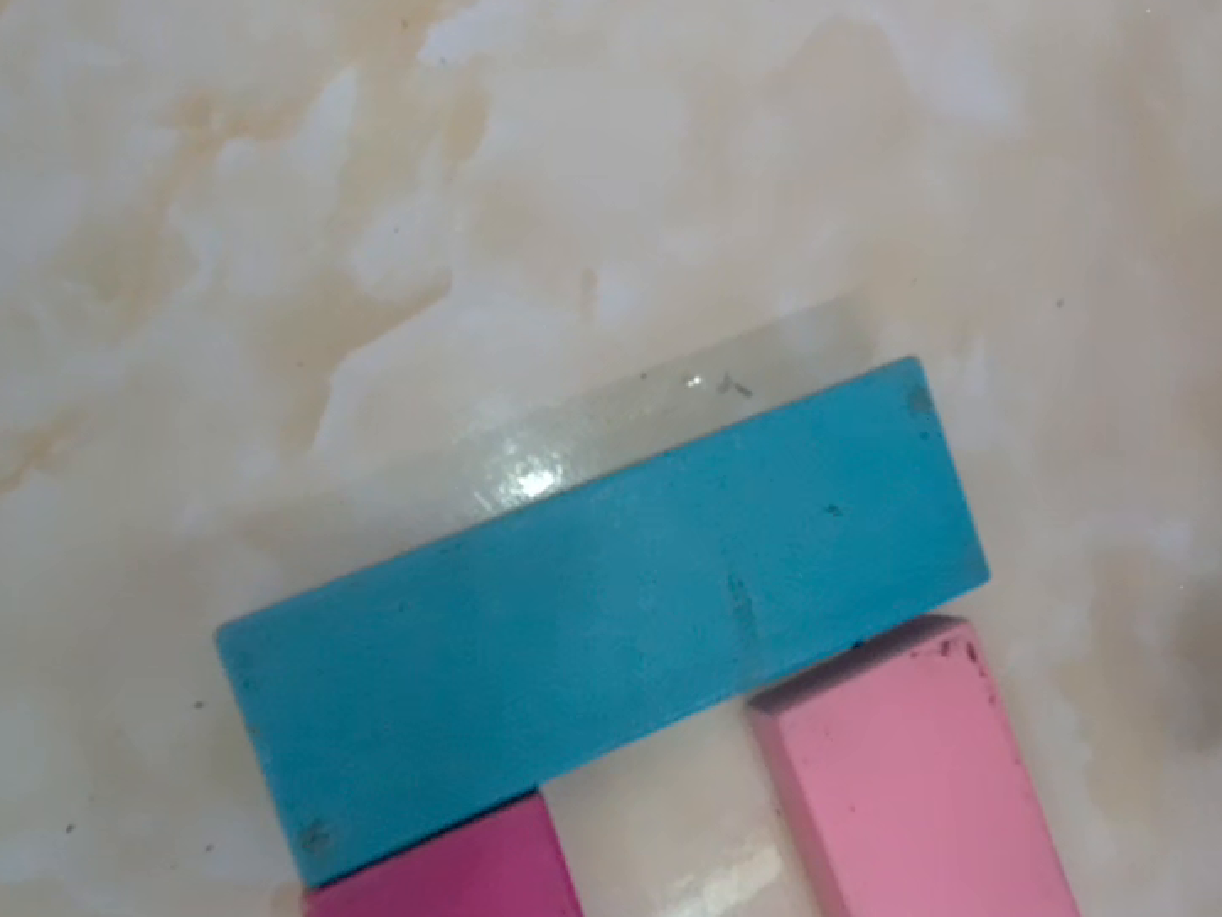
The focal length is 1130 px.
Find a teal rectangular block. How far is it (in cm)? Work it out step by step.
Position in the image: (454, 675)
Endpoints: (259, 760), (959, 482)
Size in pixels = √((959 - 259)² + (760 - 482)²) = 753 px
Real size ≈ 8.9 cm
Depth = focal length · real size / size in pixels = 1130 · 8.9 / 753 = 13.4 cm
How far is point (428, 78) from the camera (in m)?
0.146
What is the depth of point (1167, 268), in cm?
17.0
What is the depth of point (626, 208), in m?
0.151
